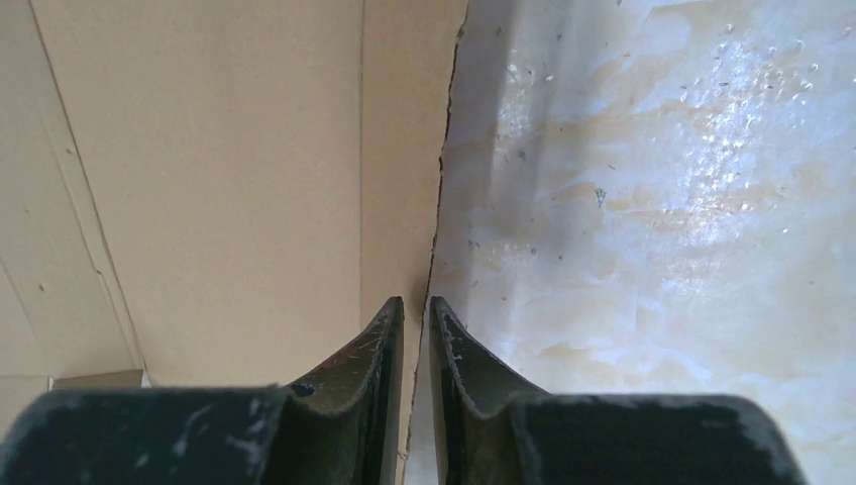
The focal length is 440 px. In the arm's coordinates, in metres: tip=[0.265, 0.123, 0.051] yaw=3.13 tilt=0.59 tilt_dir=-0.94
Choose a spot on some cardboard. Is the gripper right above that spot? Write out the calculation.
Cardboard: at (250, 113)
Going straight down, the gripper lands at: (453, 260)
Error right in the picture ~ -0.086 m
Error up in the picture ~ 0.056 m
Picture right, in the arm's axes = (cos(yaw), sin(yaw)) = (cos(3.13), sin(3.13)) = (-1.000, 0.012)
Picture up, in the arm's axes = (-sin(yaw), cos(yaw)) = (-0.012, -1.000)
Move = error right * picture right + error up * picture up = -0.086 * (-1.000, 0.012) + 0.056 * (-0.012, -1.000) = (0.085, -0.057) m
New position = tip + move = (0.265, 0.123) + (0.085, -0.057) = (0.350, 0.066) m
Length of the move = sqrt(0.085**2 + (-0.057)**2) = 0.102 m
Lined up (within 0.02 m)? 0.102 >= 0.02, so no
